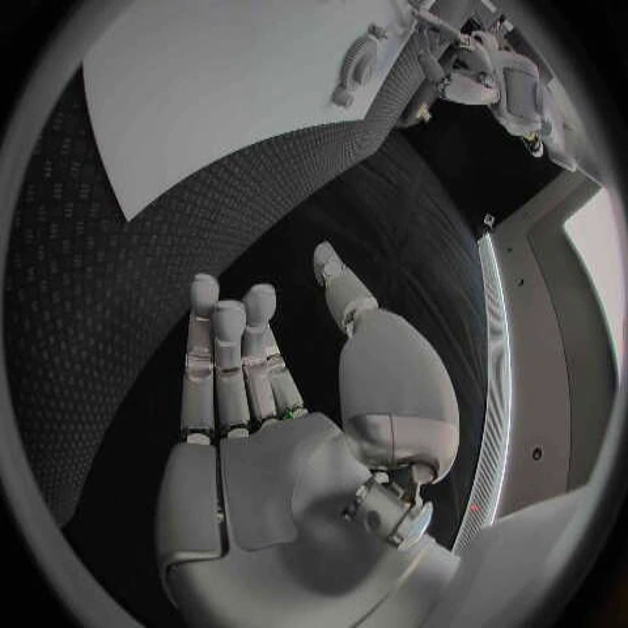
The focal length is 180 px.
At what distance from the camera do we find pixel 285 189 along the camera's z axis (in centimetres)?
23.6

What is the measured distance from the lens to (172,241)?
0.118 m

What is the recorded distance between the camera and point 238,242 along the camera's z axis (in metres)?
0.229

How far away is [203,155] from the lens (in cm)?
9.1

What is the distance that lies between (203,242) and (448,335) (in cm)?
120.7

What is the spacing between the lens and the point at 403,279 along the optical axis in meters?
0.867

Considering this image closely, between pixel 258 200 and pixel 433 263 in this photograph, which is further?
pixel 433 263

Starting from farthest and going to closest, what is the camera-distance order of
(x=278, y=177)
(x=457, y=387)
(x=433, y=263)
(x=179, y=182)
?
(x=433, y=263), (x=457, y=387), (x=278, y=177), (x=179, y=182)

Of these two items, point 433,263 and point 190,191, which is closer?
point 190,191

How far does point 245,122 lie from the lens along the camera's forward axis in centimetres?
9.9

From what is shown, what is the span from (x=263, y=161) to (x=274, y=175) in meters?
0.036

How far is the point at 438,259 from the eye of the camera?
1.043m

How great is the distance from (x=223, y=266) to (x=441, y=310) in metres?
1.163

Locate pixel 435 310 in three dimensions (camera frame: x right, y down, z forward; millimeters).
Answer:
(751, -7, 885)

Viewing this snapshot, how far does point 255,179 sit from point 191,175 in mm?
83

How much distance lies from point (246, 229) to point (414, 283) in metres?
0.954

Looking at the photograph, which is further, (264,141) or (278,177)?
(278,177)

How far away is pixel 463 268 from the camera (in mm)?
1127

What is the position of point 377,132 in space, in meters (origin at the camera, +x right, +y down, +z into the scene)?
(0.183, -0.387, 0.354)

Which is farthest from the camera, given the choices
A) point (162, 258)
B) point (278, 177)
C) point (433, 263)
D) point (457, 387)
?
point (433, 263)

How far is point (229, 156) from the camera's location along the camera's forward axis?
0.371 feet

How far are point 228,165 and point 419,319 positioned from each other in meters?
0.974

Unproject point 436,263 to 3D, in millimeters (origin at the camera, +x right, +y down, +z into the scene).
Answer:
(892, -273, 1018)
